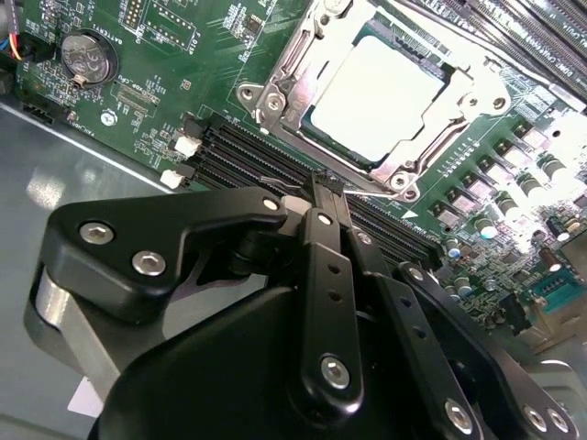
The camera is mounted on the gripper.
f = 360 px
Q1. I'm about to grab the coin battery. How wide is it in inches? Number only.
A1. 1

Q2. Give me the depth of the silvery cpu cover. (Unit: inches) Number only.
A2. 6

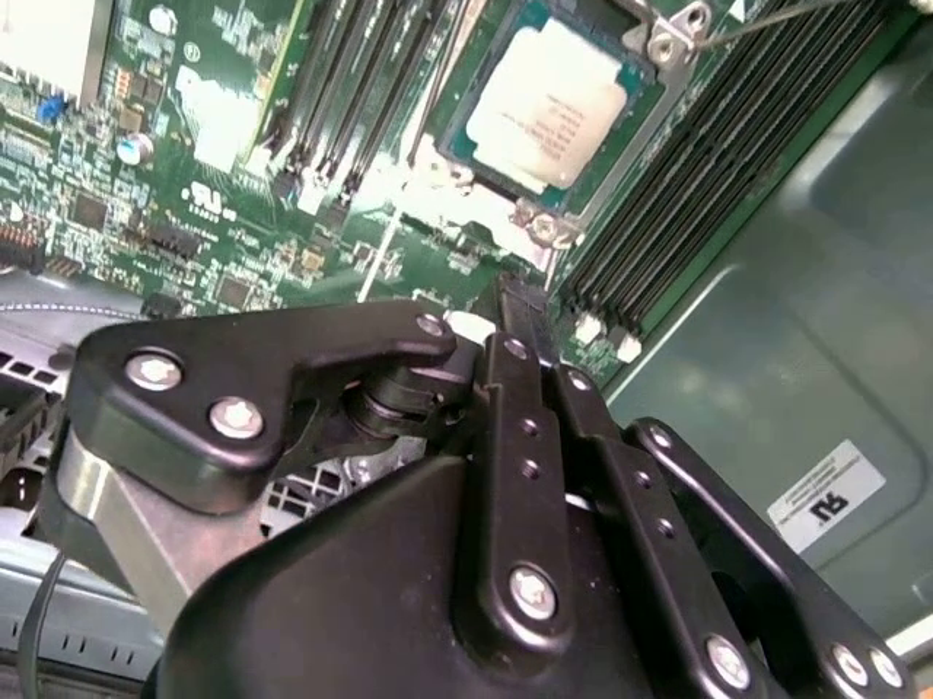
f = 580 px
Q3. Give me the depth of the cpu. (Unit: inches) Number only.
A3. 7

